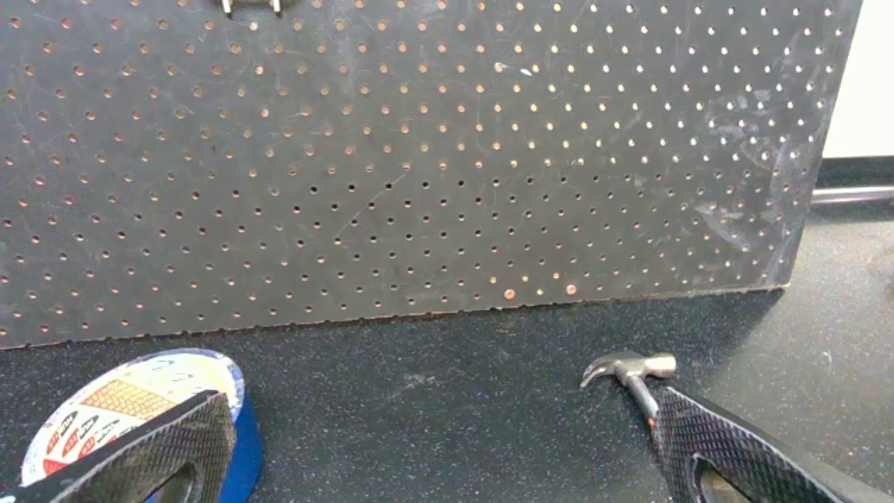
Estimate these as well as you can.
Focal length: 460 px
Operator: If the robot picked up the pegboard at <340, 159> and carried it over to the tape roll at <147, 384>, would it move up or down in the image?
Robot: down
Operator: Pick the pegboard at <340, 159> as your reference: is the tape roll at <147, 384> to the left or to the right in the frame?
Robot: left
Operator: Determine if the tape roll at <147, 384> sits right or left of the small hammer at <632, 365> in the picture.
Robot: left
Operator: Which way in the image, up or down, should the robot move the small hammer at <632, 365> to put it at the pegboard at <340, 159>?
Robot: up
